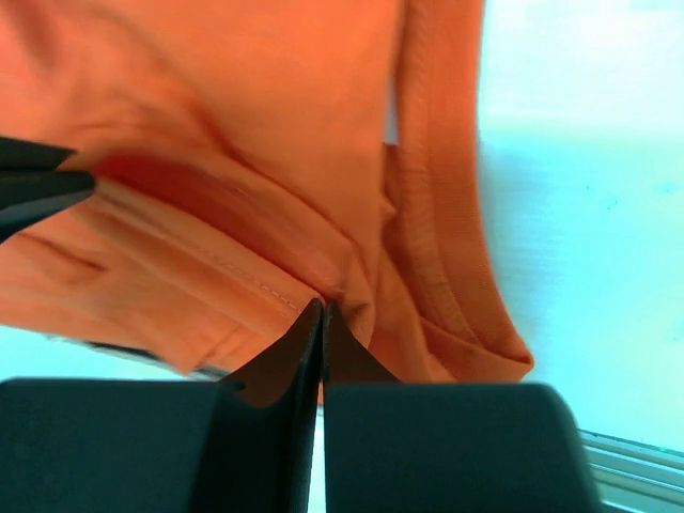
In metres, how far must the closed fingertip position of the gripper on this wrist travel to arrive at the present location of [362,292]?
0.02

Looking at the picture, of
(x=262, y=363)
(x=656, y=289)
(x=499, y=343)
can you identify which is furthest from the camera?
(x=499, y=343)

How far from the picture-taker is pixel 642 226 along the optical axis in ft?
0.43

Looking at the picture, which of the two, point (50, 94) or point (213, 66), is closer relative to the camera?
point (213, 66)

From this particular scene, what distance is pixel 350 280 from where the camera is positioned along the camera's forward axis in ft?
0.50

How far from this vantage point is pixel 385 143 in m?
0.14

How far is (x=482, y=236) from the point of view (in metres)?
0.14

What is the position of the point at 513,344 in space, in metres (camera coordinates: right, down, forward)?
(0.065, 0.031, 0.159)

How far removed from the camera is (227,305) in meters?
0.18

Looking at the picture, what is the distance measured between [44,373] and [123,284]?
0.545 feet

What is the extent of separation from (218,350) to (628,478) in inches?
7.56

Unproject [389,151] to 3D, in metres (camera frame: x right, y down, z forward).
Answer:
(0.016, -0.038, 0.142)

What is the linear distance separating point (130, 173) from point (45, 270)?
10.1 cm

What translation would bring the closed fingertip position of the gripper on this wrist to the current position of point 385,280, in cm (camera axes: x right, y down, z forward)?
(2.2, -1.0, 0.8)

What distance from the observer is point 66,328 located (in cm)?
25.7

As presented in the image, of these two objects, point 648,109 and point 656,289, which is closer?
point 648,109

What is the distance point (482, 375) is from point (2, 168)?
172 millimetres

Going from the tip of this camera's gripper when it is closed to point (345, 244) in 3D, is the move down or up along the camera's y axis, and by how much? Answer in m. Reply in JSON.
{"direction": "up", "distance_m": 0.023}

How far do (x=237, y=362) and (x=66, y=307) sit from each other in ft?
0.39

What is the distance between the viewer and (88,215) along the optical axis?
18.6 centimetres

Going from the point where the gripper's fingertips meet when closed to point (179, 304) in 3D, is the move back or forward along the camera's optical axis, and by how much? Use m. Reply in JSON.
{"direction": "forward", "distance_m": 0.051}

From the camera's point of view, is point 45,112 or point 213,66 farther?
point 45,112

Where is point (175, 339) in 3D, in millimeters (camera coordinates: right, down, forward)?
(-83, 38, 209)

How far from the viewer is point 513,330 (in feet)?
0.52

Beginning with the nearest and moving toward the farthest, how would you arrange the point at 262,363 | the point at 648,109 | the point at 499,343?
the point at 262,363
the point at 648,109
the point at 499,343

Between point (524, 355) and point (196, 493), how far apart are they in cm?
15.4

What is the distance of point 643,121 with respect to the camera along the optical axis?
0.12 metres
